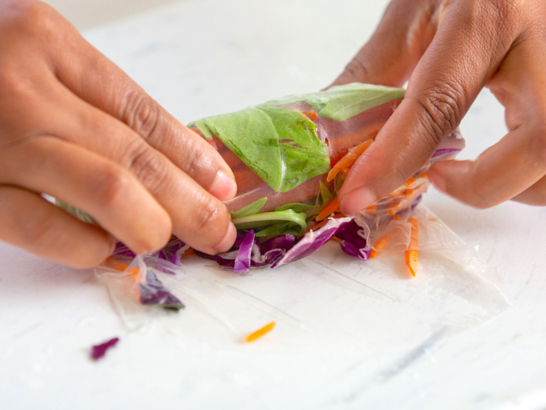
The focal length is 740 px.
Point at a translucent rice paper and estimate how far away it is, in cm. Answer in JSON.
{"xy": [328, 293], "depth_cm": 24.0}
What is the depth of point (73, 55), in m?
0.232
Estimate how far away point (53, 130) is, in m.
0.221
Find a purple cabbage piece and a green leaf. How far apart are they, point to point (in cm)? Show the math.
Purple cabbage piece: pixel (312, 241), depth ≈ 25.2 cm
Green leaf: pixel (344, 100), depth ≈ 27.2 cm
Difference in the image plane ≈ 5.2 cm
Depth difference = 27.2 - 25.2 = 2.0 cm
Distance = √(difference in the image plane² + depth difference²) = √(5.2² + 2.0²) = 5.6 cm
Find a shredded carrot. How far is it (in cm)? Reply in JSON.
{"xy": [413, 247], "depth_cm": 26.2}
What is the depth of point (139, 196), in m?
0.217
